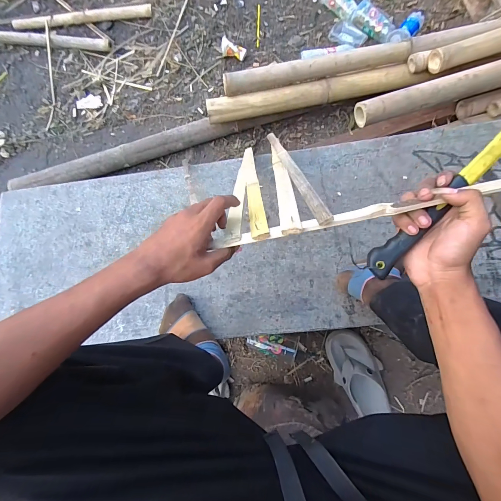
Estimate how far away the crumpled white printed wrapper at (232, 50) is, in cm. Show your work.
Endpoints: (220, 43), (244, 58)
Actual size ~ 10.9 cm
Size in pixels = sqrt((244 - 220)**2 + (58 - 43)**2) = 28 px
Focal length ~ 280 px
Distance from the camera = focal length * actual size / size in pixels = 280 * 10.9 / 28 = 109.0 cm
